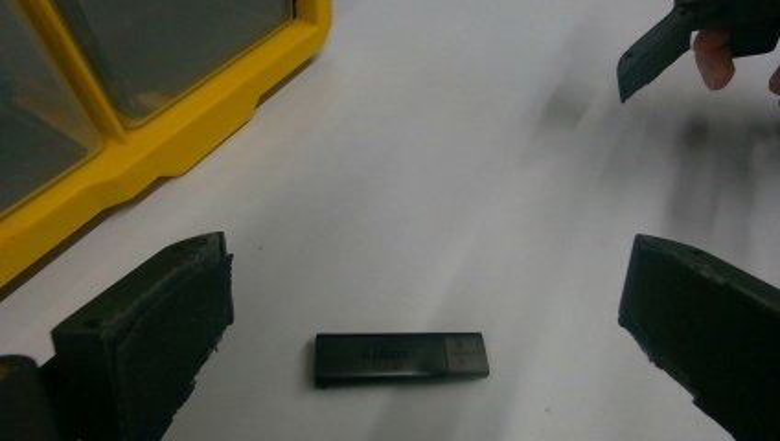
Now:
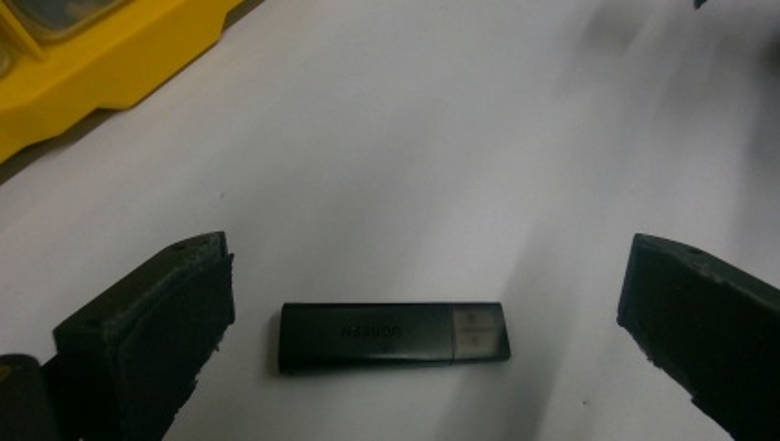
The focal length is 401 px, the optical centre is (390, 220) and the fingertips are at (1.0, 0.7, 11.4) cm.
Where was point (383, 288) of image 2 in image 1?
[391, 322]
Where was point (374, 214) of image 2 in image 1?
[381, 262]
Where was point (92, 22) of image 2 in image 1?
[162, 112]
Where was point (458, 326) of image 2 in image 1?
[449, 350]
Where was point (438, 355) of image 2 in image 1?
[435, 372]
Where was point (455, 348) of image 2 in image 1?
[447, 367]
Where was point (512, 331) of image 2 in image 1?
[490, 355]
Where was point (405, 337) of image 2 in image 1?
[410, 358]
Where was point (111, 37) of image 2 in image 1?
[175, 123]
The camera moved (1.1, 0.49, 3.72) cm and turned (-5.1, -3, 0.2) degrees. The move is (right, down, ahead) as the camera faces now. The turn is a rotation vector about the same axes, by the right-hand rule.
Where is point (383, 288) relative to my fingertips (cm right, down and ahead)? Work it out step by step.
Same point in image 1: (391, 322)
Lens distortion: small
Without the rotation = (391, 322) rotated by (5.1, 3, -0.2) degrees = (412, 285)
Disparity in x = 412 − 383 = 29 px
Pixels from centre = 412 − 390 = 22 px
Depth = (focal length × move right − pixels from centre × move ahead) ÷ disparity = (401 × 1.1 − 22 × 3.72) ÷ 29 = (441.1 − 81.84) ÷ 29 = 359.26 ÷ 29 = 12.4 cm
Right of the camera = (x − centre x) × depth ÷ focal length = (383 − 390) × 12.4 ÷ 401 = -0.2 cm
Down from the camera = (y − centre y) × depth ÷ focal length = (288 − 220) × 12.4 ÷ 401 = 2.1 cm
From the fingertips = (right, down, depth) − fingertips = (-0.2, 2.1, 12.4) − (1.0, 0.7, 11.4) = (-1.2, 1.4, 1.0) cm
Between the fingers? maybe
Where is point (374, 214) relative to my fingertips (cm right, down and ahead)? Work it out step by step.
Same point in image 1: (381, 262)
Lens distortion: small
Without the rotation = (381, 262) rotated by (5.1, 3, -0.2) degrees = (402, 226)
Disparity in x = 402 − 374 = 28 px
Pixels from centre = 402 − 390 = 12 px
Depth = (focal length × move right − pixels from centre × move ahead) ÷ disparity = (401 × 1.1 − 12 × 3.72) ÷ 28 = (441.1 − 44.64) ÷ 28 = 396.46 ÷ 28 = 14.2 cm
Right of the camera = (x − centre x) × depth ÷ focal length = (374 − 390) × 14.2 ÷ 401 = -0.6 cm
Down from the camera = (y − centre y) × depth ÷ focal length = (214 − 220) × 14.2 ÷ 401 = -0.2 cm
From the fingertips = (right, down, depth) − fingertips = (-0.6, -0.2, 14.2) − (1.0, 0.7, 11.4) = (-1.6, -0.9, 2.8) cm
Between the fingers? no
